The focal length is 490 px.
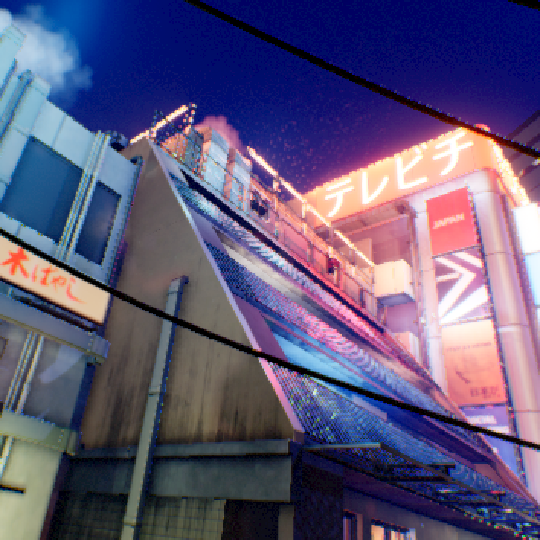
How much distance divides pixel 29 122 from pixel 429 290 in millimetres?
27384

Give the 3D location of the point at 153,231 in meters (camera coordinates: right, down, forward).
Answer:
(-2.97, -0.99, 11.92)

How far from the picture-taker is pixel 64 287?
7.42 metres

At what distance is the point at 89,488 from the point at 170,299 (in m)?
3.85

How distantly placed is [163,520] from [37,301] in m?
3.97

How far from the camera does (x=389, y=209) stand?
33.1 meters

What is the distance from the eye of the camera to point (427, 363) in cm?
2763

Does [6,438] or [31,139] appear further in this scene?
[31,139]

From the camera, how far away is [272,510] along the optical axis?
26.8ft

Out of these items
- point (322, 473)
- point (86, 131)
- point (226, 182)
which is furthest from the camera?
point (226, 182)

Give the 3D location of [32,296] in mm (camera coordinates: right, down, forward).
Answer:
(-3721, 407, 7260)

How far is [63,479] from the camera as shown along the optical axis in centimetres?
951

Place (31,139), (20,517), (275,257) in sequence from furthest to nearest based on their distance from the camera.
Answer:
(275,257) > (31,139) > (20,517)

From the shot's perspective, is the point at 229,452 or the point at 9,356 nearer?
the point at 9,356

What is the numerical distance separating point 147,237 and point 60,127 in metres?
3.99

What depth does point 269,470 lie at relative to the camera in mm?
6892

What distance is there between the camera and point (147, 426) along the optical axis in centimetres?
847

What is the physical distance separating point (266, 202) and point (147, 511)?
51.4 ft

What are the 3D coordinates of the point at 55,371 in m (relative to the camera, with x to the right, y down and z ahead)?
(-3.34, 1.56, 7.28)

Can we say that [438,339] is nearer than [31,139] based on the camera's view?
No

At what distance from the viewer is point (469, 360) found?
1064 inches

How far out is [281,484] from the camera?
6.69 m

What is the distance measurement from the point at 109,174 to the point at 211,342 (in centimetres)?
378
